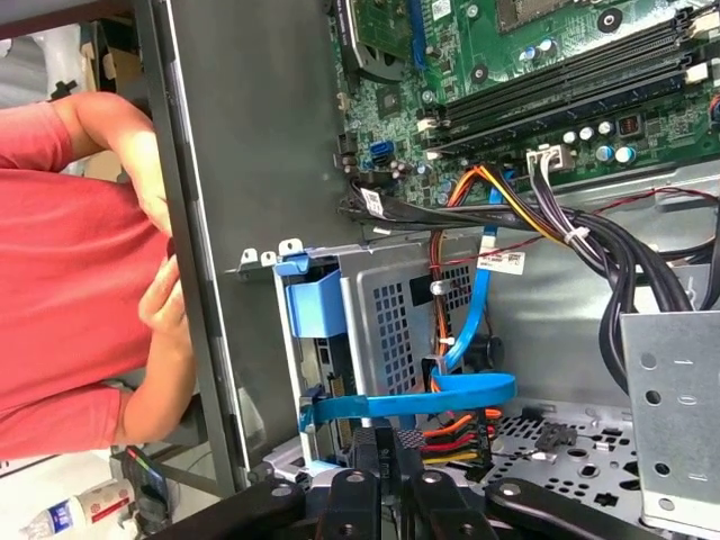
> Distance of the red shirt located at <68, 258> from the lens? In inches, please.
about 25.5 in
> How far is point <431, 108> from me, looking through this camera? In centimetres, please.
about 29.6 cm
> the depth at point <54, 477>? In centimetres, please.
about 229.7 cm
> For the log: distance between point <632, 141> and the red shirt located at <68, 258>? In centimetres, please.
about 70.4 cm
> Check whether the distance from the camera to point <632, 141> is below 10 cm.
no
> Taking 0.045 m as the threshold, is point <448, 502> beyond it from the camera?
yes
